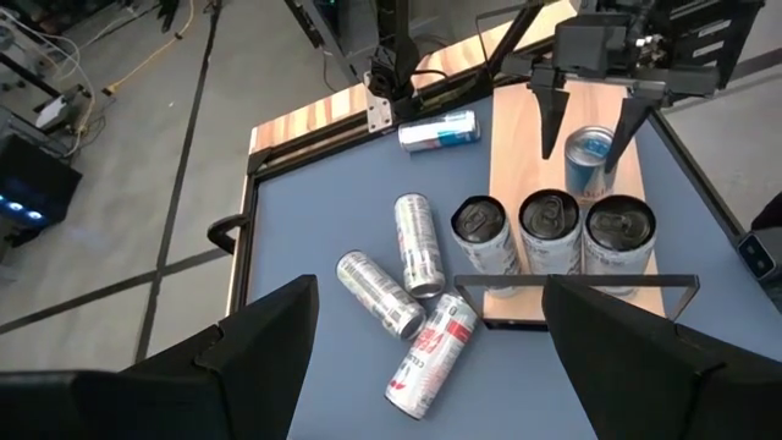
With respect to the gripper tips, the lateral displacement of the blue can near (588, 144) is 193 millimeters right.
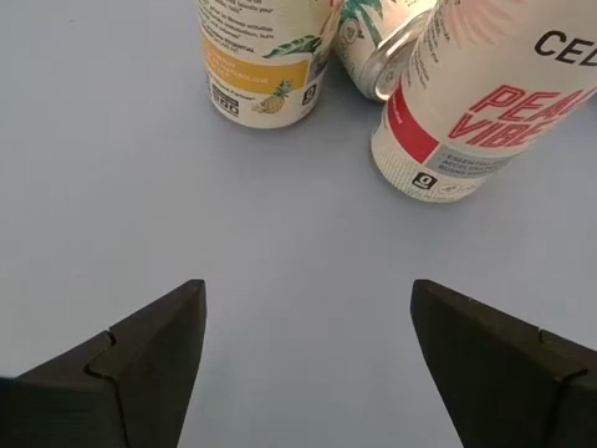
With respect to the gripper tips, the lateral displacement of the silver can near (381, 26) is 35 millimeters right.
